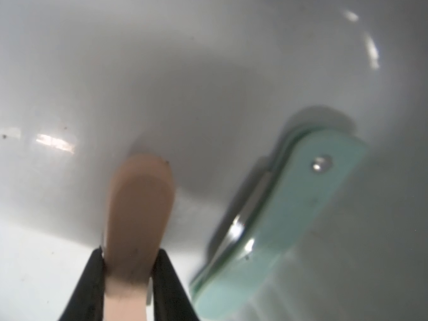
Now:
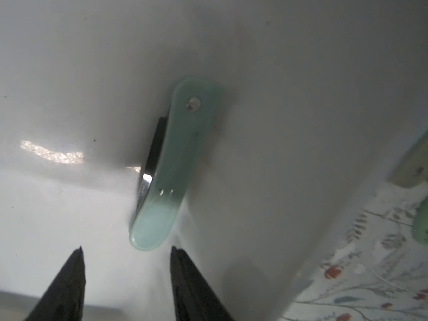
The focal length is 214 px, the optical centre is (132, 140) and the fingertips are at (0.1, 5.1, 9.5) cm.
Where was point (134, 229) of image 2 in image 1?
[202, 294]
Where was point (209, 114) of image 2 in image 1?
[336, 180]
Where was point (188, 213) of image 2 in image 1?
[275, 285]
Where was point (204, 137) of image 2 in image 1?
[321, 204]
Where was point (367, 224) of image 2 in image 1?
out of view
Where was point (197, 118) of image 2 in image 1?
[321, 182]
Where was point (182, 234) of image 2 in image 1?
[261, 308]
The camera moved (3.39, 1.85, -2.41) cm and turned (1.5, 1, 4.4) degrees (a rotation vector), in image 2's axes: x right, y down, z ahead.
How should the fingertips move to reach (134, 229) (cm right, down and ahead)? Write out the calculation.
Match in image 1: (202, 294)
Lens distortion: small
Without the rotation = (202, 294) rotated by (-1.5, -1, -4.4) degrees = (211, 296)
Shift in x = 211 − 134 = 77 px
Pixels from centre = 211 − 132 = 79 px
Depth = (focal length × move right − pixels from centre × move ahead) / shift = (214 × 3.39 − 79 × (-2.41)) / 77 = (725.46 − (-190.39)) / 77 = 915.85 / 77 = 11.9 cm
Right of the camera ≈ 0.1 cm
Down from the camera ≈ 4.6 cm
From the fingertips = (right, down, depth) − fingertips = (0.1, 4.6, 11.9) − (0.1, 5.1, 9.5) = (0.0, -0.5, 2.4) cm
Would the fingertips close on that exact spot? no
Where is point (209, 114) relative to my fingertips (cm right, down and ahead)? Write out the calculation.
Match in image 1: (336, 180)
Lens distortion: small
Without the rotation = (336, 180) rotated by (-1.5, -1, -4.4) degrees = (332, 170)
Shift in x = 332 − 209 = 123 px
Pixels from centre = 332 − 132 = 200 px
Depth = (focal length × move right − pixels from centre × move ahead) / shift = (214 × 3.39 − 200 × (-2.41)) / 123 = (725.46 − (-482)) / 123 = 1207.46 / 123 = 9.8 cm
Right of the camera = (x − centre x) × depth / focal length = (209 − 132) × 9.8 / 214 = 3.5 cm
Down from the camera = (y − centre y) × depth / focal length = (114 − 140) × 9.8 / 214 = -1.2 cm
From the fingertips = (right, down, depth) − fingertips = (3.5, -1.2, 9.8) − (0.1, 5.1, 9.5) = (3.4, -6.3, 0.3) cm
Would the fingertips close on that exact spot? no
